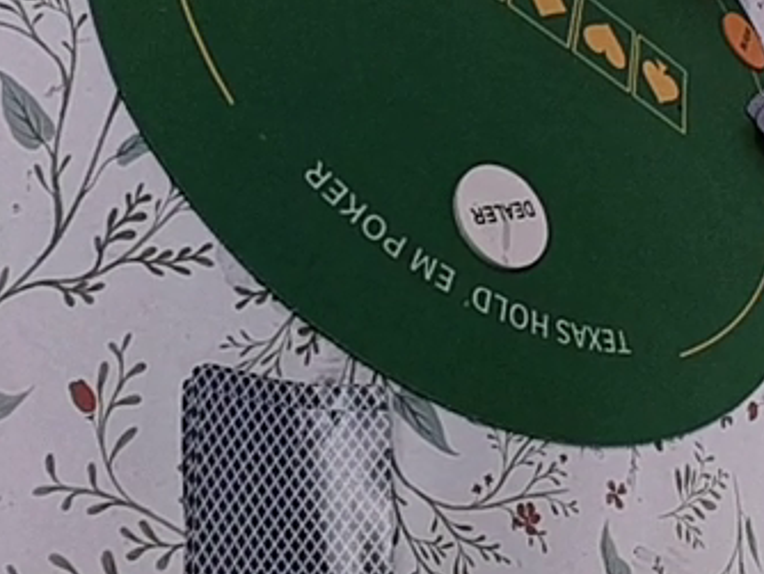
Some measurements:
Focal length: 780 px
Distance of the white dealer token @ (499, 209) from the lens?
Around 0.330 m
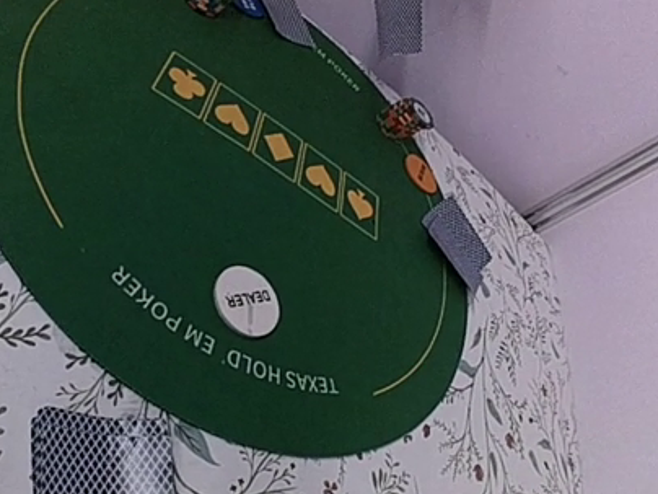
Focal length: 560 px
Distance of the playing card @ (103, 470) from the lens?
Around 0.223 m
